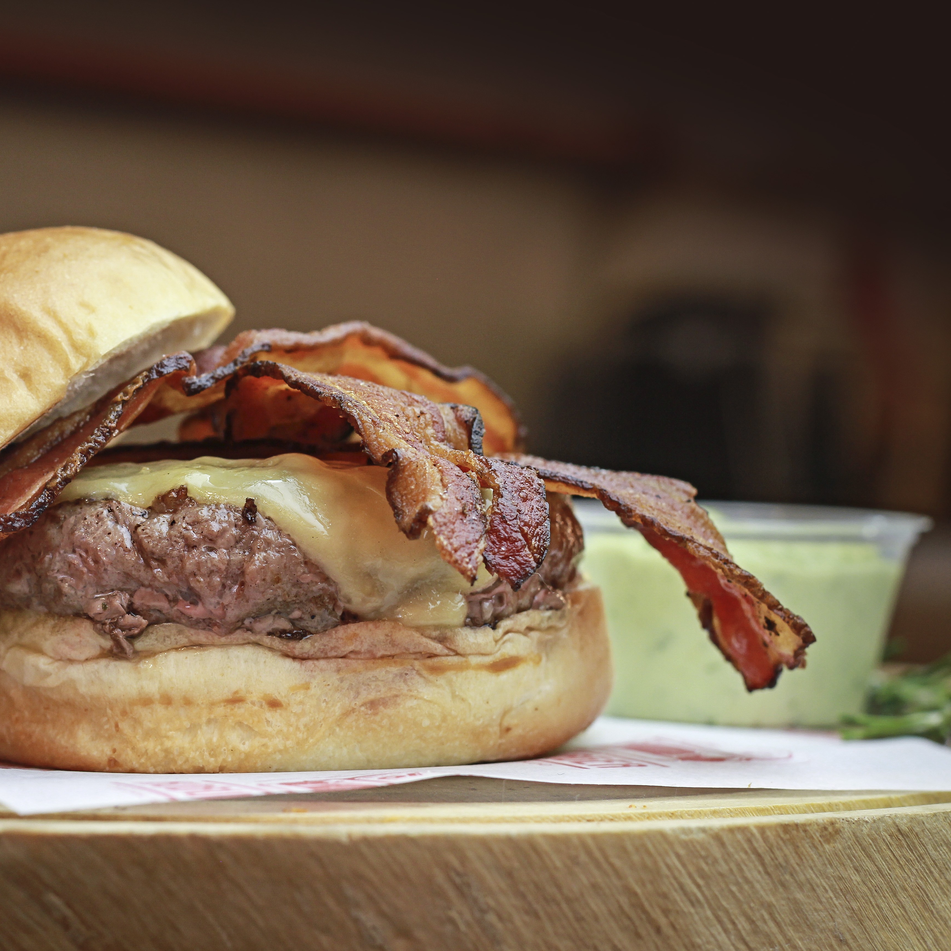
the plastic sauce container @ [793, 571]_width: 5.8 cm
